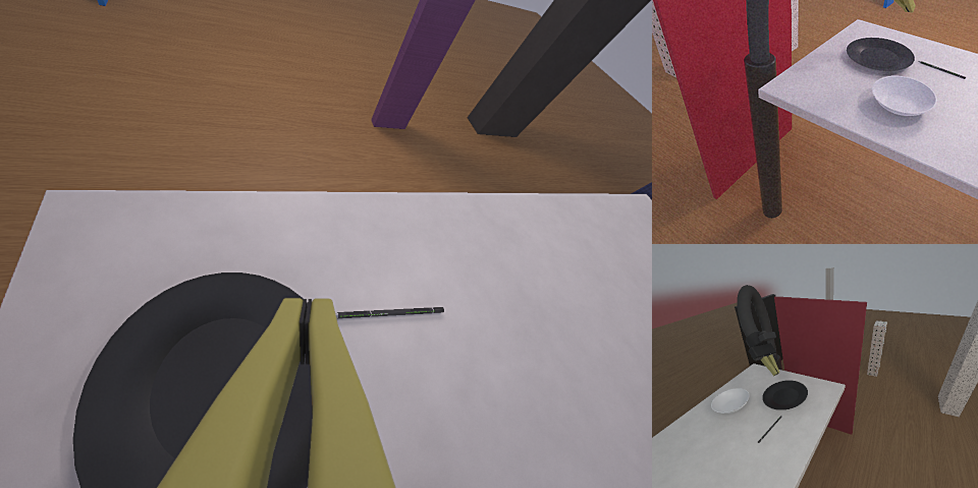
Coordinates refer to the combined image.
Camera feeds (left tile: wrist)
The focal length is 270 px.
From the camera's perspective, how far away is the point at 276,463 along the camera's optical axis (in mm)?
218

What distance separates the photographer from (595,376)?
1.099 feet

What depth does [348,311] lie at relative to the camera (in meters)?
0.302

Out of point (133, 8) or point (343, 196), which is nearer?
point (343, 196)

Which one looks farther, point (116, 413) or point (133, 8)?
point (133, 8)

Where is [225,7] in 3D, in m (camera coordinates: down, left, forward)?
(-1.895, 0.807, 2.150)

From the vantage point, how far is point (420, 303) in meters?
0.332

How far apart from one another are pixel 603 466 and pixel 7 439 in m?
0.541

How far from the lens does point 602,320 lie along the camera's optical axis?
1.252 feet

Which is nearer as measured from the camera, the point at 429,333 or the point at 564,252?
the point at 429,333

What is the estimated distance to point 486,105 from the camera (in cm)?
193.1

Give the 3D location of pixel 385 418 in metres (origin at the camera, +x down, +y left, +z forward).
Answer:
(0.169, -0.058, 0.261)

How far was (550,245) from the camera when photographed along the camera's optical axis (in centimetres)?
43.7

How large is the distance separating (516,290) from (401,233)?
17.7 cm

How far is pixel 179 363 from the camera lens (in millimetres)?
243

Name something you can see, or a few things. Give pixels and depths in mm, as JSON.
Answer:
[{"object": "pen", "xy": [390, 312], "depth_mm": 309}, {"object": "plate", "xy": [181, 382], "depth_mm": 237}]

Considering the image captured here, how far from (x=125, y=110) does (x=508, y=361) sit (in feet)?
6.005

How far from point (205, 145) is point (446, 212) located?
4.387ft
